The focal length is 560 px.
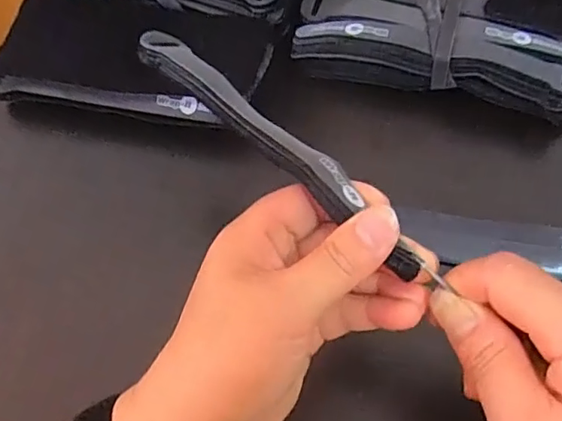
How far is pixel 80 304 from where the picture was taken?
37.9 centimetres

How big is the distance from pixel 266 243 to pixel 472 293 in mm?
87

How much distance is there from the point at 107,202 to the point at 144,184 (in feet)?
0.093

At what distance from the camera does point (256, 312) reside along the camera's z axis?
21.9cm

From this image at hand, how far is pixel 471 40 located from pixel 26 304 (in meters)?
0.344

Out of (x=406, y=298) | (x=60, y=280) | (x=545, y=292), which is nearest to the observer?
(x=545, y=292)

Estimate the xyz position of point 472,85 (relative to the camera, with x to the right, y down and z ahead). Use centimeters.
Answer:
(13.0, -8.5, 38.3)

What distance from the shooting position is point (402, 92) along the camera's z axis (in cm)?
40.3

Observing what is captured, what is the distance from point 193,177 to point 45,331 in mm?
143

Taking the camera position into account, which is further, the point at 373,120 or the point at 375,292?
the point at 373,120

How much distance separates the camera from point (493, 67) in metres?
0.374

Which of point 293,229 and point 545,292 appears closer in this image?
point 545,292

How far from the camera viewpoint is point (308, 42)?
0.410 metres

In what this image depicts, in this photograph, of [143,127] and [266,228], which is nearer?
[266,228]

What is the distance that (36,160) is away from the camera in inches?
16.07

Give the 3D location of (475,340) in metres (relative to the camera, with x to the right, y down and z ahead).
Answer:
(0.078, 0.052, 0.226)

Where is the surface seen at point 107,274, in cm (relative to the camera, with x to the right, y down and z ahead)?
(-12.0, 4.4, 39.0)

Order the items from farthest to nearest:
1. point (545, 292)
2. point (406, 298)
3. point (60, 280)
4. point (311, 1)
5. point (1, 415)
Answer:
point (311, 1)
point (60, 280)
point (1, 415)
point (406, 298)
point (545, 292)

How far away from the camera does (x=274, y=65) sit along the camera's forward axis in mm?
434

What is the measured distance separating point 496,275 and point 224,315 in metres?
0.107

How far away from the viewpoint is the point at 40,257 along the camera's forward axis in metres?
0.384

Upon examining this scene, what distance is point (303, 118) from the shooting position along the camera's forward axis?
16.83 inches

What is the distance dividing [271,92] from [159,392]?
27.5 cm
